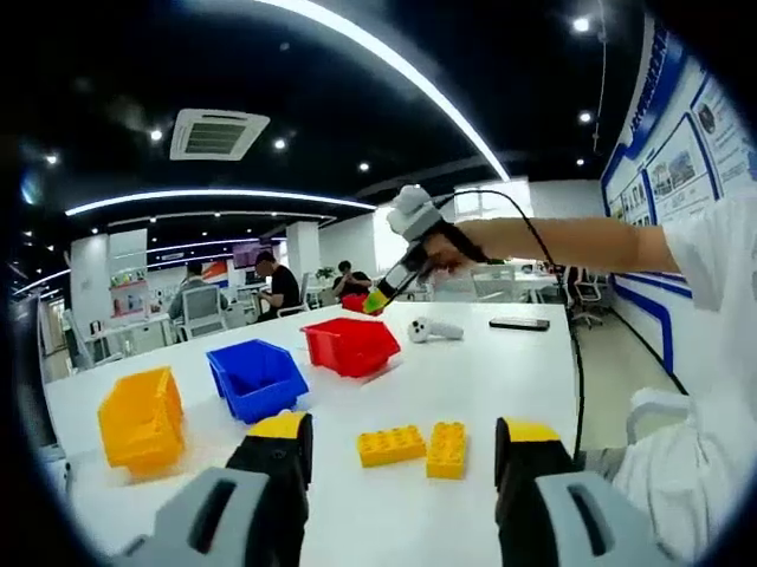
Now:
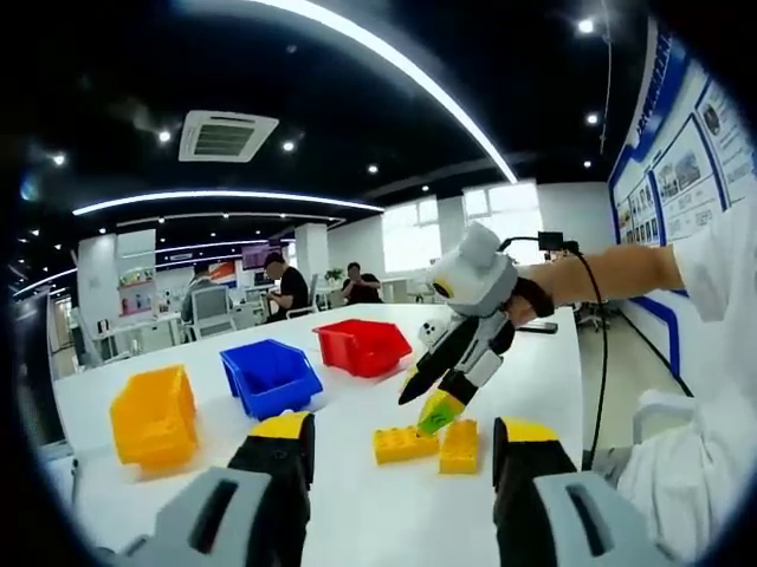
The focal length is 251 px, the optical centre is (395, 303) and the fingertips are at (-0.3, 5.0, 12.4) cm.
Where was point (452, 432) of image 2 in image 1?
[440, 435]
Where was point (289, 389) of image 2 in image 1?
[274, 390]
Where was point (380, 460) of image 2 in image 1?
[365, 464]
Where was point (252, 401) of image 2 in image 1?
[237, 402]
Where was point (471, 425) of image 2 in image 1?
[458, 429]
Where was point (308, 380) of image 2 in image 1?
[293, 381]
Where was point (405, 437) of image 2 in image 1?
[390, 440]
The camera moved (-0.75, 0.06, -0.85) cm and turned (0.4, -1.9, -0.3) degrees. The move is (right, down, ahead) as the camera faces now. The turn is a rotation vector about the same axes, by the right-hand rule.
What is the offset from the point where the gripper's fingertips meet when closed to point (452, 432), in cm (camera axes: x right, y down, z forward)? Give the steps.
Same point in image 1: (440, 435)
Lens distortion: too large to triangulate
Depth ≈ 21.8 cm
Right of the camera ≈ 5.6 cm
Down from the camera ≈ 12.6 cm
From the fingertips = (right, down, depth) - fingertips = (5.6, 12.6, 21.8) - (-0.3, 5.0, 12.4) = (5.9, 7.6, 9.4) cm
If I closed now, would that point be between the fingertips? no
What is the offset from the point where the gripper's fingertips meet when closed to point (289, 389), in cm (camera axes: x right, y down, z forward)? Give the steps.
Same point in image 1: (274, 390)
Lens distortion: too large to triangulate
Depth ≈ 30.0 cm
Right of the camera ≈ -14.3 cm
Down from the camera ≈ 11.4 cm
From the fingertips = (right, down, depth) - fingertips = (-14.3, 11.4, 30.0) - (-0.3, 5.0, 12.4) = (-14.0, 6.4, 17.6) cm
If I closed now, would that point be between the fingertips? no
